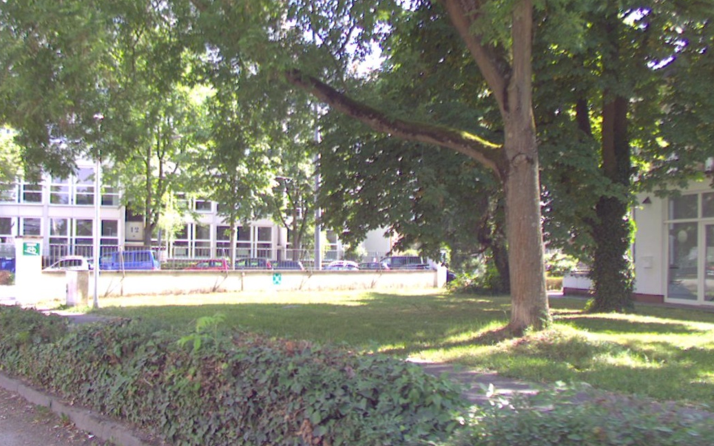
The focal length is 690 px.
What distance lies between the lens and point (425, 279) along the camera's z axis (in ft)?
99.0

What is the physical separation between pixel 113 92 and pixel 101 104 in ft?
0.60

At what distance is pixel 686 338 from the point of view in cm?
1065

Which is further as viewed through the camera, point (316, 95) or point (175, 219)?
point (175, 219)

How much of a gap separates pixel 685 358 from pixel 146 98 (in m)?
10.8

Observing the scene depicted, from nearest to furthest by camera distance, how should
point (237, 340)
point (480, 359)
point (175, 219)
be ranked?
point (480, 359)
point (237, 340)
point (175, 219)

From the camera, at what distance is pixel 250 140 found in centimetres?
1527

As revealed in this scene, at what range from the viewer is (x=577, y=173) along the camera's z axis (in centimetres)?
1531

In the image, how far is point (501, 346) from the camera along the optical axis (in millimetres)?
9343

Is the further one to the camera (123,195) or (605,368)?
(123,195)

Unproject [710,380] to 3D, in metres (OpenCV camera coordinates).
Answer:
(3.49, 1.55, 7.51)

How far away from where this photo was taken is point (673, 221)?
22.4m

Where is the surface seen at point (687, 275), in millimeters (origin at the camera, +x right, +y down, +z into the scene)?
(10450, 1671, 24021)

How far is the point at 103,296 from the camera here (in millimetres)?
19165

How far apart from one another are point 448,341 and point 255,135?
7577mm

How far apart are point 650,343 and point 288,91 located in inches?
233

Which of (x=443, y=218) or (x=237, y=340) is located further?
(x=443, y=218)

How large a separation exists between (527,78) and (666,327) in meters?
5.34

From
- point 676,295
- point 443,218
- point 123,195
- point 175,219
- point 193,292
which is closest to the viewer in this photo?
point 443,218

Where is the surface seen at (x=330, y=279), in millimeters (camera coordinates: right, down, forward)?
(-1089, 2062, 26073)

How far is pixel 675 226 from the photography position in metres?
24.0

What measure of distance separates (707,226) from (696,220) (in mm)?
316

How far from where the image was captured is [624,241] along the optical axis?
16.7 m
